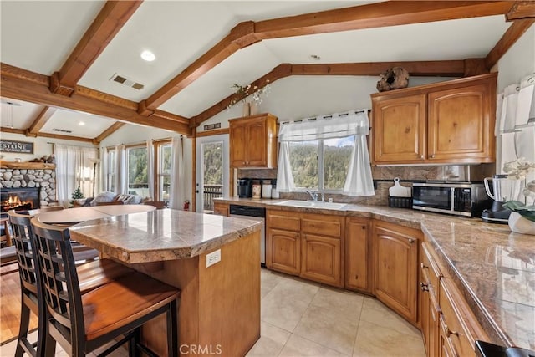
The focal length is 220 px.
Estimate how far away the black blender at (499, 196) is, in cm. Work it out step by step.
Edge pixels: (502, 174), (502, 223)
Real size ≈ 33.8 cm
Apparent size = 223 − 174 = 49 px
Distance = focal length × real size / apparent size = 220 × 33.8 / 49 = 151.8 cm
